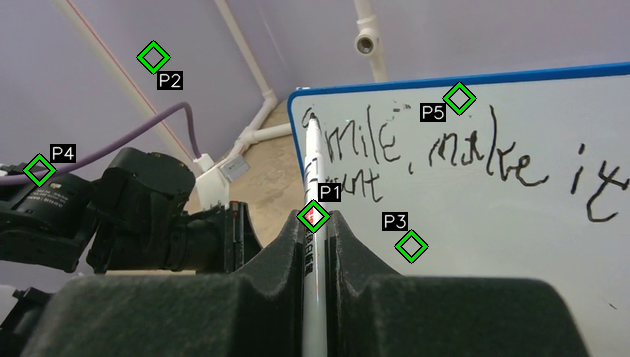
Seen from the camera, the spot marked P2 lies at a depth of 70 centimetres.
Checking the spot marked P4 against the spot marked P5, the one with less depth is the spot marked P5.
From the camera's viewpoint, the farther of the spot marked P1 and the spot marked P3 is the spot marked P3.
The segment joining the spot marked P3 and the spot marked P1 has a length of 19 centimetres.
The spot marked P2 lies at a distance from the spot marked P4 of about 50 centimetres.
